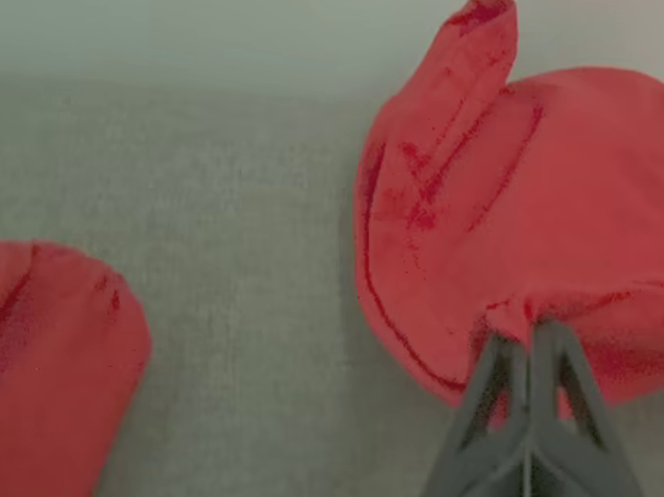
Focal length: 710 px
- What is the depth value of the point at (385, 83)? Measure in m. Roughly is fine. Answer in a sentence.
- The point at (385, 83) is at a depth of 0.45 m.
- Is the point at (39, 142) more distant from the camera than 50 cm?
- No.
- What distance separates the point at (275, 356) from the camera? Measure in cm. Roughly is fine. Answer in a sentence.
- The distance between the lens and the point at (275, 356) is 20 cm.
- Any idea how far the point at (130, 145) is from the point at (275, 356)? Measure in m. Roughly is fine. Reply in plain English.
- Straight-line distance, the point at (130, 145) to the point at (275, 356): 0.11 m.
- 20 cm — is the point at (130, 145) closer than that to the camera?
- No.
